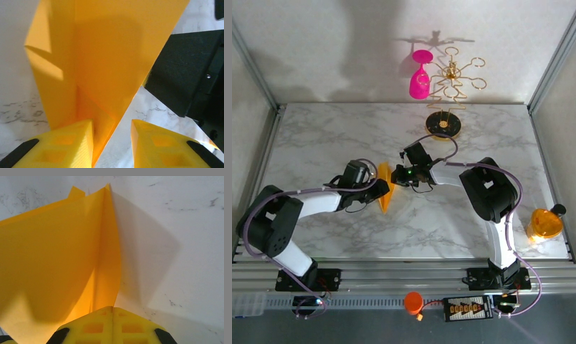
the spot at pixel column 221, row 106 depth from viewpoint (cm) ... 8.5
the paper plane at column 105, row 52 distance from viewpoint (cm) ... 9.3
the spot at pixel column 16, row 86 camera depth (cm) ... 8.0
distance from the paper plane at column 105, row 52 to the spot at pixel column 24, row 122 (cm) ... 6.8
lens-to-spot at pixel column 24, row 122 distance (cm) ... 8.5
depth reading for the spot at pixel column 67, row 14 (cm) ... 9.2
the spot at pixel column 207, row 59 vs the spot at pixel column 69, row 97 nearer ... spot at pixel column 207, row 59
